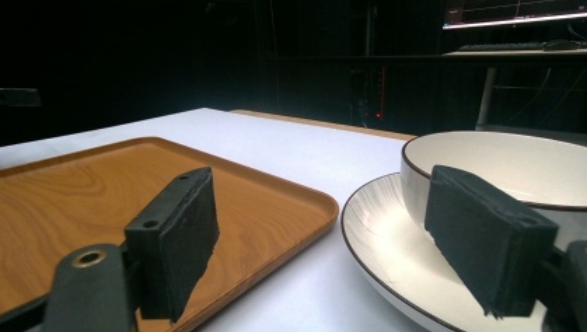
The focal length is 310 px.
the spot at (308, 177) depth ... 340 mm
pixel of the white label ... No white label visible
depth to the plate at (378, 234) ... 215 mm
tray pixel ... (102, 201)
